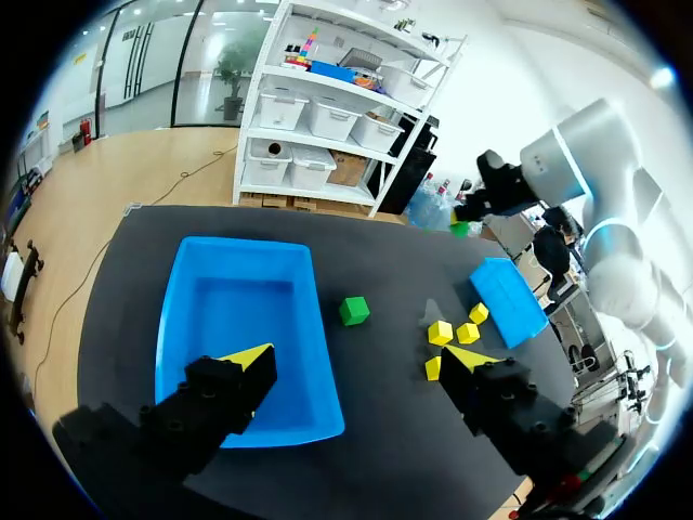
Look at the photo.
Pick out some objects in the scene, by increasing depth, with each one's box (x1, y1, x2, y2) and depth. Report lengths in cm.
- large blue tray: [155, 237, 344, 447]; 27.1 cm
- yellow cube: [424, 356, 442, 381]; 30.6 cm
- green cube: [339, 297, 370, 326]; 31.2 cm
- yellow cube: [428, 321, 454, 346]; 34.1 cm
- yellow cube: [456, 323, 480, 344]; 36.8 cm
- small blue bin: [470, 258, 548, 349]; 40.8 cm
- yellow cube: [469, 302, 488, 325]; 42.2 cm
- white plastic storage bin: [259, 87, 309, 130]; 105.1 cm
- white plastic storage bin: [380, 65, 432, 107]; 110.1 cm
- white metal shelf: [263, 65, 421, 117]; 116.5 cm
- white plastic storage bin: [309, 96, 361, 141]; 120.3 cm
- white metal shelf: [247, 116, 397, 164]; 120.6 cm
- white plastic storage bin: [244, 139, 292, 185]; 131.3 cm
- white plastic storage bin: [351, 115, 404, 153]; 134.6 cm
- white plastic storage bin: [289, 145, 337, 191]; 143.9 cm
- cardboard box: [327, 151, 368, 186]; 169.3 cm
- white metal shelf: [240, 176, 375, 206]; 180.8 cm

